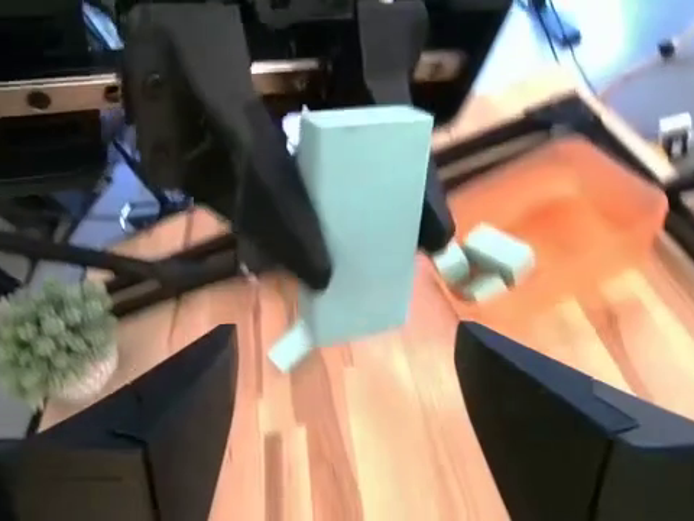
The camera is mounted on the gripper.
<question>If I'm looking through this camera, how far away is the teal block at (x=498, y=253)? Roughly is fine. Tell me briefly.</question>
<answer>Estimated at 44 cm.</answer>
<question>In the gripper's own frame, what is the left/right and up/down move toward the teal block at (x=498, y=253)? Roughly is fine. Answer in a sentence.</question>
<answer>Move the gripper 17 cm right and 9 cm down.</answer>
